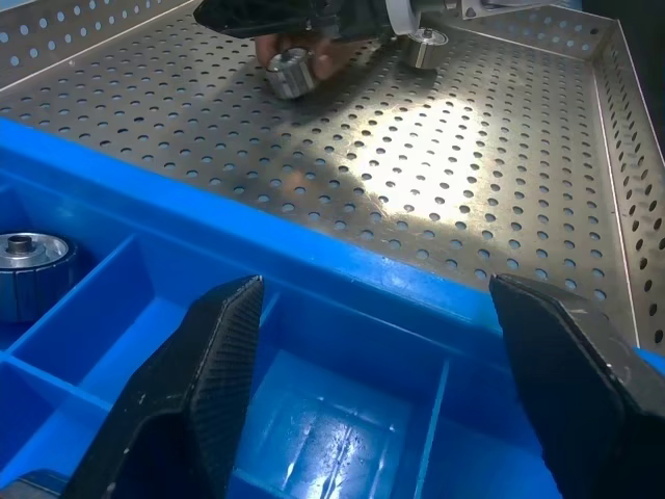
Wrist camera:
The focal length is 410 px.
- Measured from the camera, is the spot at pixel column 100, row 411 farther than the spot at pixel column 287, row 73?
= Nope.
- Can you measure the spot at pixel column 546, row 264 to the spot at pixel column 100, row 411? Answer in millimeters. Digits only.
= 212
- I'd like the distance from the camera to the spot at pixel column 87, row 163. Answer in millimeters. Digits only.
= 139
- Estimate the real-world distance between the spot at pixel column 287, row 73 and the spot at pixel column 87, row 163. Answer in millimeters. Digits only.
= 172
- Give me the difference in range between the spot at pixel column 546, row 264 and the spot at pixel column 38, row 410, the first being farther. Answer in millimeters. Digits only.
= 92
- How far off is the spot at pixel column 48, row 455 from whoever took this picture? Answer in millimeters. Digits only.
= 126
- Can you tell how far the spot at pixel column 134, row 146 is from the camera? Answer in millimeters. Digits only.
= 247
